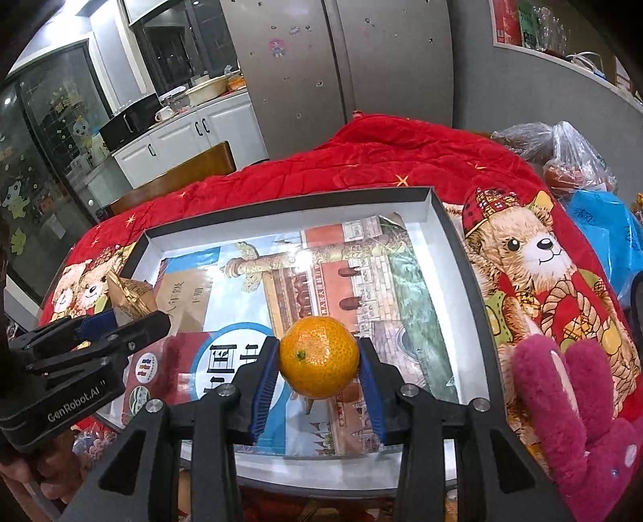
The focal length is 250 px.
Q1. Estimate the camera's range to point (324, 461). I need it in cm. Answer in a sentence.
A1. The depth at point (324, 461) is 11.0 cm.

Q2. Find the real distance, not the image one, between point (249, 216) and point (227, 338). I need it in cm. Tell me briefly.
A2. Straight-line distance, point (249, 216) to point (227, 338): 11.4 cm.

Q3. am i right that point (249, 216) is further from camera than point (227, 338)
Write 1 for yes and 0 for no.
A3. 1

